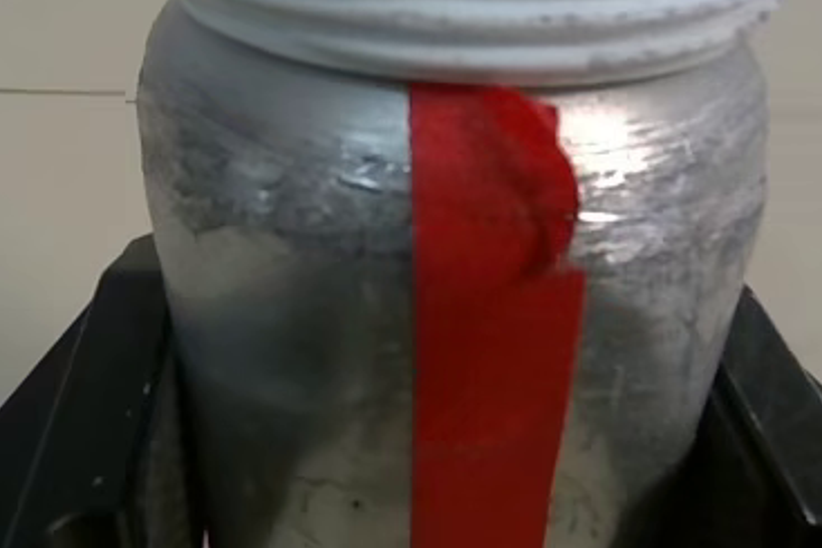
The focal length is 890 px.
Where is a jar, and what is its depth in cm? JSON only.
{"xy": [319, 32], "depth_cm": 5.4}
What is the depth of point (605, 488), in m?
0.06
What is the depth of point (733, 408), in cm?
6.5
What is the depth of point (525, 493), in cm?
6.0
